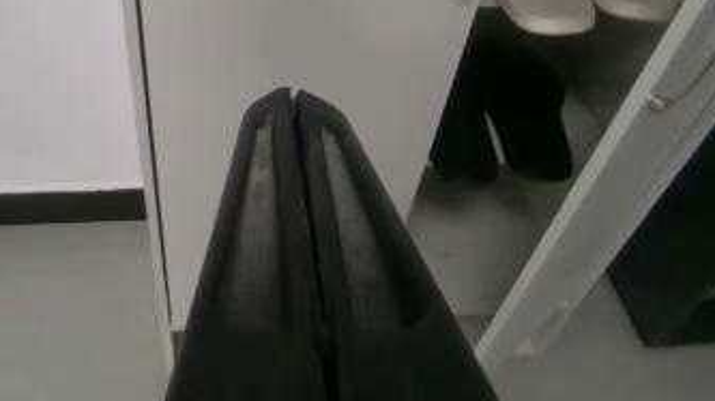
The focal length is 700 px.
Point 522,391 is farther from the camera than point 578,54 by 14.8 cm.
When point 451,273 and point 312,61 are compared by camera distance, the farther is point 451,273.
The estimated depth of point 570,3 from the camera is 57.3 cm.
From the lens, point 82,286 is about 94.9 cm away.
